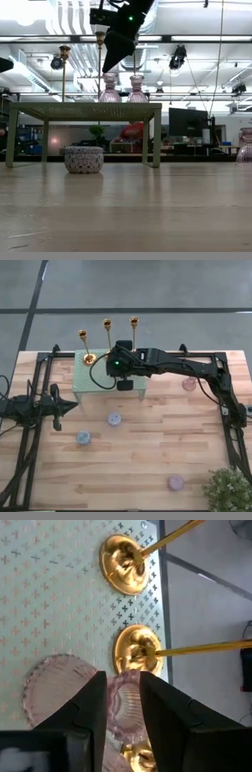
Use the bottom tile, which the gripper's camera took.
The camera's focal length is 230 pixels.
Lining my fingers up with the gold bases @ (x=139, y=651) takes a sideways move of 2.3 cm to the right.
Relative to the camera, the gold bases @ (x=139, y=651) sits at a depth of 23.5 cm.
